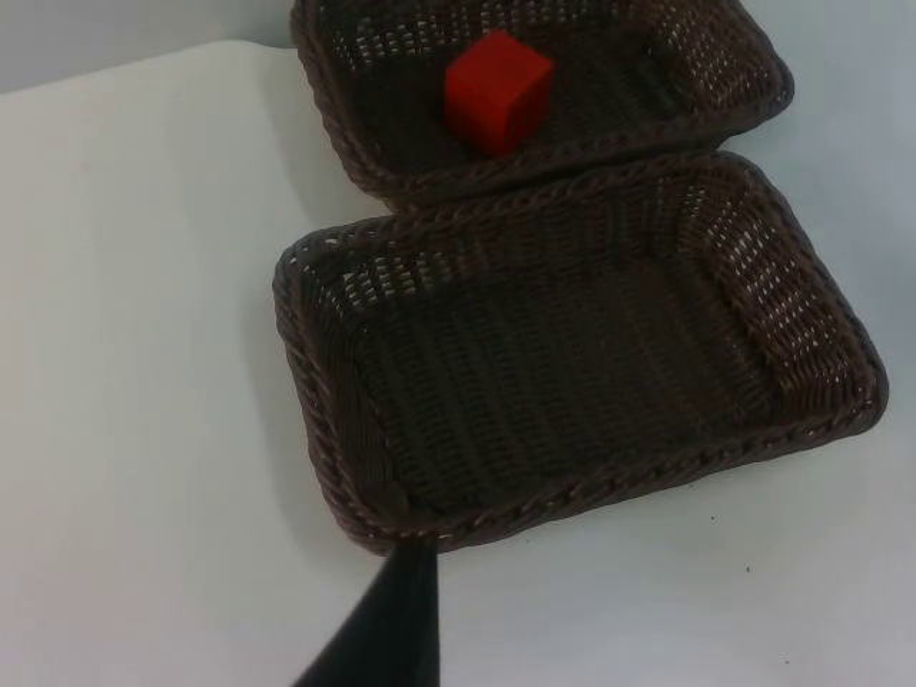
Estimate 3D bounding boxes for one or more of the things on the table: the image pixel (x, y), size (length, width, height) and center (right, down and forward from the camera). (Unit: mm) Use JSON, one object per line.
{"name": "brown wicker basket", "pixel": [494, 368], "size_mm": [289, 191, 65], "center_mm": [60, 9, 486]}

